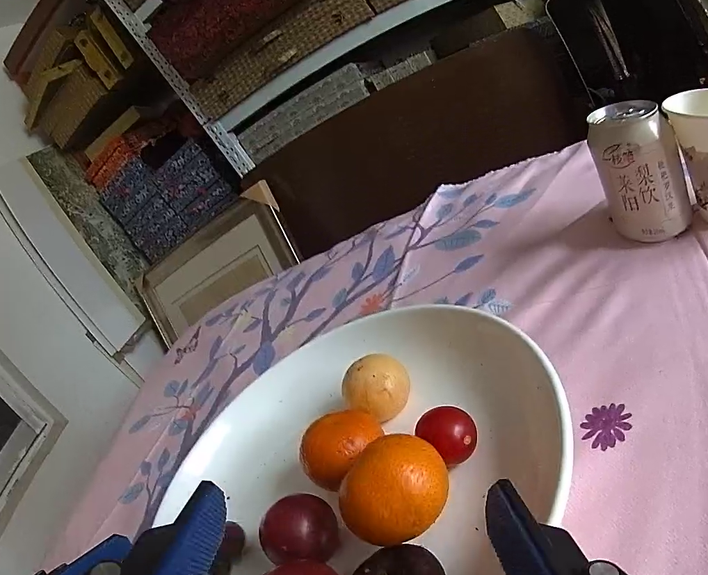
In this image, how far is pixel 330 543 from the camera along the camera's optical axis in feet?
0.544

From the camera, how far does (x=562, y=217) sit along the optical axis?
33.1cm

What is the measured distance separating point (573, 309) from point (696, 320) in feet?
0.262

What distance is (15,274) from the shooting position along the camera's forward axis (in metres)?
1.091

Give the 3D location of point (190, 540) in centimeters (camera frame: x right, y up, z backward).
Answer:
(-3.8, -5.6, -8.0)

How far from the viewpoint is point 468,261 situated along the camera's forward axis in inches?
13.89

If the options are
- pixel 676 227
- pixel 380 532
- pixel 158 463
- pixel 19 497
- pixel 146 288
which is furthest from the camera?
pixel 146 288

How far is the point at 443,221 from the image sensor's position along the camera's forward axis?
0.448m

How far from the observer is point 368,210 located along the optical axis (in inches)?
44.61

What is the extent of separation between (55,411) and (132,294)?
0.528 m

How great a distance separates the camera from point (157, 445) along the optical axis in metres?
0.407

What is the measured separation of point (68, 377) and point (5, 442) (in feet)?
1.051

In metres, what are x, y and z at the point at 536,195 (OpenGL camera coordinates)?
(0.174, 0.095, -0.385)

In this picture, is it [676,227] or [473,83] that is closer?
[676,227]

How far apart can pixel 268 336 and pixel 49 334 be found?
3.713 feet

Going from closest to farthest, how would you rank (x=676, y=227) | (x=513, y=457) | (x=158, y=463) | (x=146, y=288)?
(x=513, y=457), (x=676, y=227), (x=158, y=463), (x=146, y=288)

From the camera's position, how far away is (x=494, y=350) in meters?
0.215

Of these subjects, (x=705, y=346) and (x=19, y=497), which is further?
(x=19, y=497)

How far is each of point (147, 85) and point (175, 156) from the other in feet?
1.203

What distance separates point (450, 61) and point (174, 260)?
1.011 m

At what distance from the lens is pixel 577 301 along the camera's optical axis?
0.243 m

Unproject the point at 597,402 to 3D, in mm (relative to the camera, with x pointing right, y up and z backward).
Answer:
(118, -50, -177)

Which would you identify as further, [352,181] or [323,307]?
[352,181]
